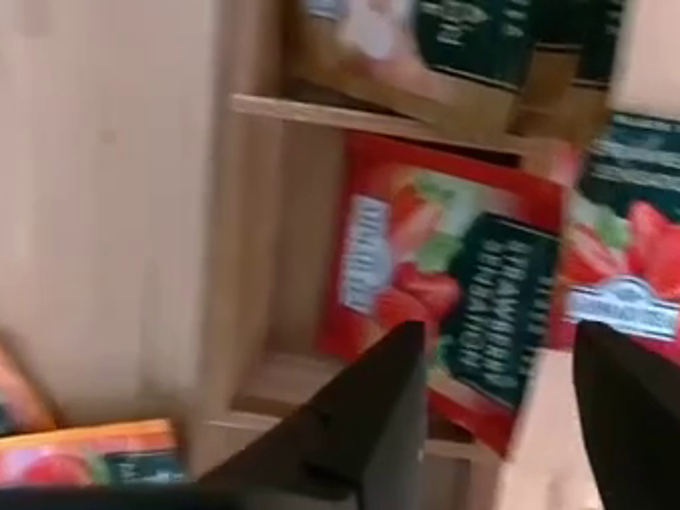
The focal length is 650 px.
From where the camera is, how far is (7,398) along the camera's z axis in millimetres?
230

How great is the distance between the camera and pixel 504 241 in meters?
0.15

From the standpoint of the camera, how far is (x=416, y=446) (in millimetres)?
91

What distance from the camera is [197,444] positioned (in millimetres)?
226

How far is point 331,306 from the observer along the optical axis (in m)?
0.18

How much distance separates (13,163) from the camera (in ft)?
0.70

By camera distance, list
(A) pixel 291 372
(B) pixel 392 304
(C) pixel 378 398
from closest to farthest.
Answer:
(C) pixel 378 398 < (B) pixel 392 304 < (A) pixel 291 372

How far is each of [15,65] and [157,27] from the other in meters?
0.04

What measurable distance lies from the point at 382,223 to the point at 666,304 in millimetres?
93

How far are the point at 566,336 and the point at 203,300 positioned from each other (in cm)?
11.5

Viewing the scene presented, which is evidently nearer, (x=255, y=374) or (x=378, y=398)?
(x=378, y=398)

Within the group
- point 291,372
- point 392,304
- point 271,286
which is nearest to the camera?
point 392,304

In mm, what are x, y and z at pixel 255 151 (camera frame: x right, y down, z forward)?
(-24, -31, 202)

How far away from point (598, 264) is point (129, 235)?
0.14 meters

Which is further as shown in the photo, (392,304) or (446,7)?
(392,304)

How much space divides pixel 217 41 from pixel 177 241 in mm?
62

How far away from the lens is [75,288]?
221 millimetres

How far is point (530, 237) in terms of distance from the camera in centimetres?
14.3

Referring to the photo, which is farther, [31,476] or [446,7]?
[31,476]

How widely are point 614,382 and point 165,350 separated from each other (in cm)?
16.8

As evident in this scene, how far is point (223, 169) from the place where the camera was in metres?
0.20

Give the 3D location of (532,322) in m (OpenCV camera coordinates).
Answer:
(0.044, 0.016, 0.146)

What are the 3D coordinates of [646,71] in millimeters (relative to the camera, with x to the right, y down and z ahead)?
(90, -54, 179)
